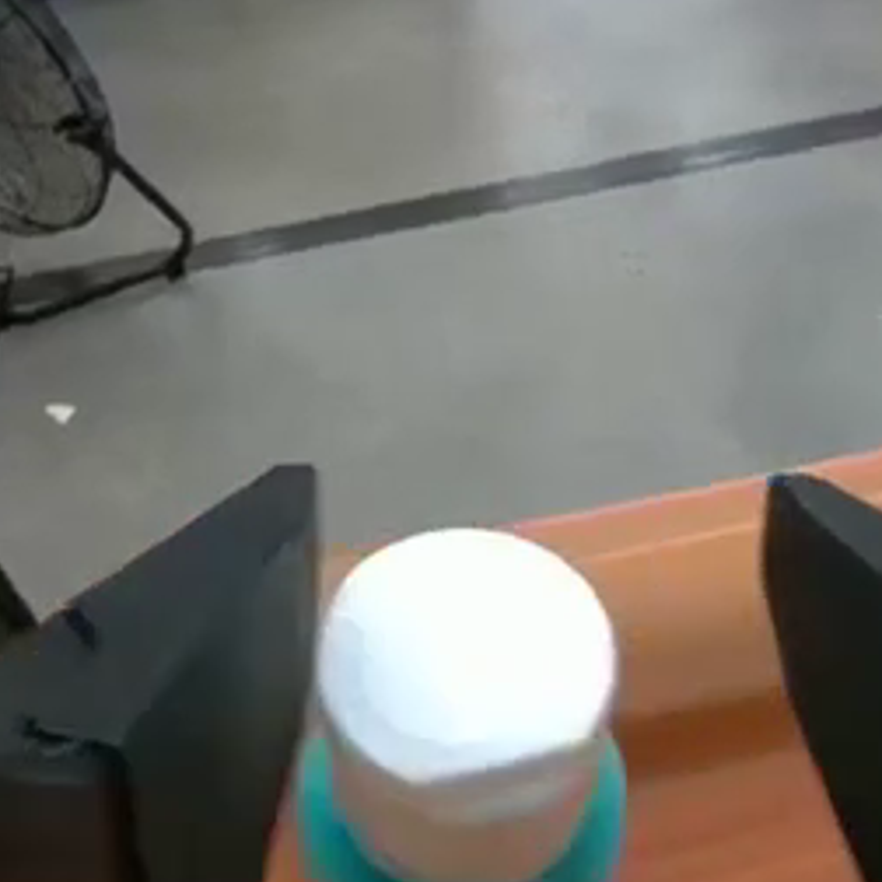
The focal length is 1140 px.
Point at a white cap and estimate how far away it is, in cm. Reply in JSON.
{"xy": [467, 666], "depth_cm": 8.9}
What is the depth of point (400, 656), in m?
0.090
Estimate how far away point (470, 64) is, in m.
2.075
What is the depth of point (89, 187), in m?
1.541
